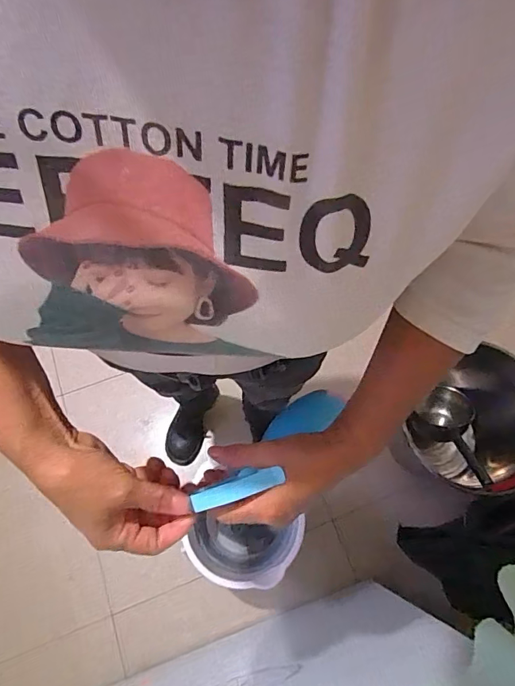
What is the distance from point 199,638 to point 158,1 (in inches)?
49.73

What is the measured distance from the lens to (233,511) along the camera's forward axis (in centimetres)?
34.9

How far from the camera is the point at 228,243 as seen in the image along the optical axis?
173mm

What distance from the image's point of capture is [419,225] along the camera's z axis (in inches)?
7.05

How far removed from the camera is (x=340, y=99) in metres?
0.141

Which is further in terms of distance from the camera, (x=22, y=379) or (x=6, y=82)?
(x=22, y=379)

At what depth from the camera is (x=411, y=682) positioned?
2.326 ft

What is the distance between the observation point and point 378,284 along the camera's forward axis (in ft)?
0.652

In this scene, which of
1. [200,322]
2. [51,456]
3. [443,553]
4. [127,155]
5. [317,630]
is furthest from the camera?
[317,630]

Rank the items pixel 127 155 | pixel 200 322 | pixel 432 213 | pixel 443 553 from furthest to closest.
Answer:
pixel 443 553, pixel 200 322, pixel 432 213, pixel 127 155

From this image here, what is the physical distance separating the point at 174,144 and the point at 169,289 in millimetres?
59

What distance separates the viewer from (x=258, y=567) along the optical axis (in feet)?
3.040

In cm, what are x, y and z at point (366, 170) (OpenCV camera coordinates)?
(3.9, -6.3, 15.8)

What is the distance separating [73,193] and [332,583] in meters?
1.201

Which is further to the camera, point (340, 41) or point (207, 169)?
point (207, 169)

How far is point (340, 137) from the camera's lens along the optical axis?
0.488 ft

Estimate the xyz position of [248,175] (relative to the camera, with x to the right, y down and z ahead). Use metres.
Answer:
(-0.003, -0.060, 0.156)

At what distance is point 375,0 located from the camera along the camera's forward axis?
12.5 centimetres

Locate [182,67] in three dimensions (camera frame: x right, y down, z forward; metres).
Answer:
(-0.023, -0.086, 0.136)

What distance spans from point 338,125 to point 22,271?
0.449ft

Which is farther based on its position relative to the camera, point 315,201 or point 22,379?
point 22,379

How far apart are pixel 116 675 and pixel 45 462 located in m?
1.021

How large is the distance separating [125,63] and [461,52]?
106 millimetres
